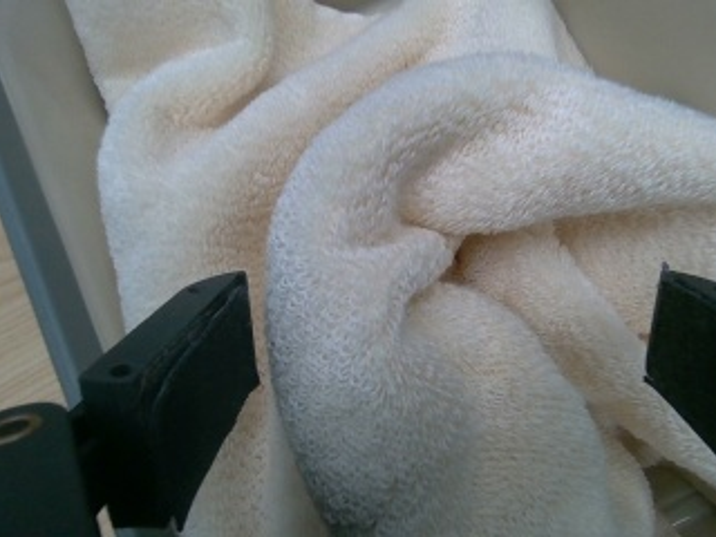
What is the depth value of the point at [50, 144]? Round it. 14 centimeters
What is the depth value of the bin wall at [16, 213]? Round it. 12 centimeters
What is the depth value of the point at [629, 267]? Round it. 11 centimeters
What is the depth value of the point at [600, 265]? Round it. 12 centimeters
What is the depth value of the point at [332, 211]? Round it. 9 centimeters
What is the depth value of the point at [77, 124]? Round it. 16 centimeters
